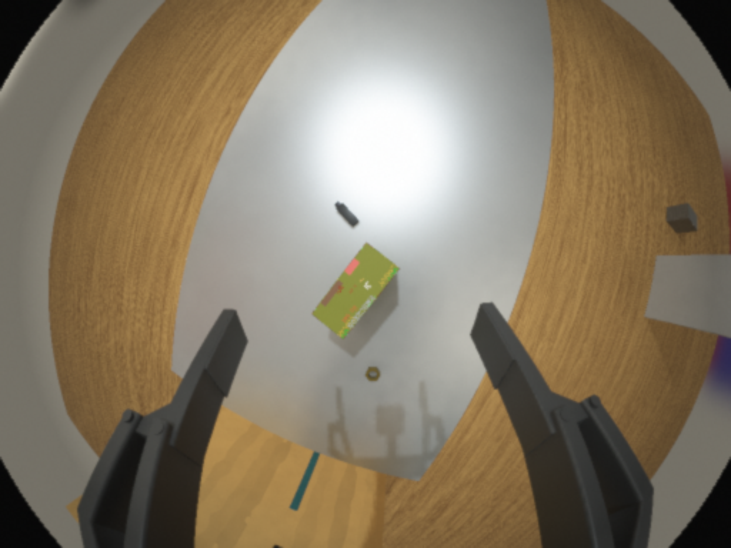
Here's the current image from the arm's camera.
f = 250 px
<question>Out of the box at pixel column 356, row 290 and the point at column 501, row 518, which one is the farther away?</question>
<answer>point at column 501, row 518</answer>
<question>What distance is the plug at pixel column 346, row 213 from the camera at in m? Just the number.</question>
<answer>0.338</answer>
<question>Camera-to-point at column 249, row 196 range in m? Just the number.</question>
<answer>0.358</answer>
<question>How far is the box at pixel column 356, row 290 to the nut at pixel column 371, row 377 in m? Just the number.</question>
<answer>0.160</answer>
<question>Which is at less depth: the point at column 349, row 63 or the point at column 604, row 147?</question>
<answer>point at column 349, row 63</answer>
<question>Please identify which of the point at column 571, row 320 and the point at column 354, row 40 is nearest the camera.</question>
<answer>point at column 354, row 40</answer>
